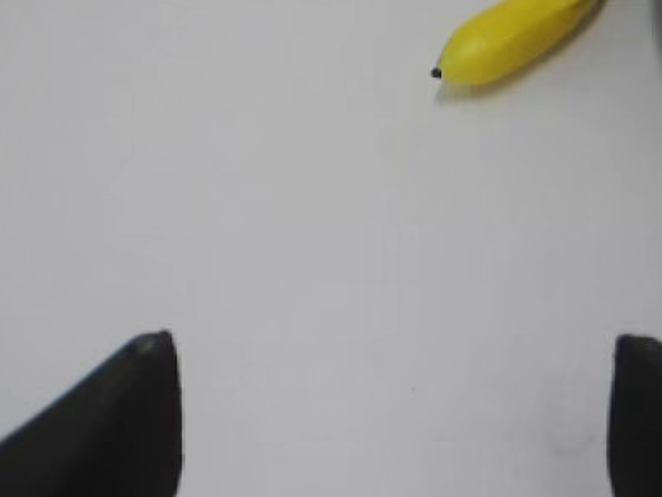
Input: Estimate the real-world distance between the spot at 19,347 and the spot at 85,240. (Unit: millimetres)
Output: around 62 millimetres
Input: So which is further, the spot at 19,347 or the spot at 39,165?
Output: the spot at 39,165
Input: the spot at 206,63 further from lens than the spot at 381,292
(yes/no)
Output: yes
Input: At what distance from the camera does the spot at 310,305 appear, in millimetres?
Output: around 405 millimetres
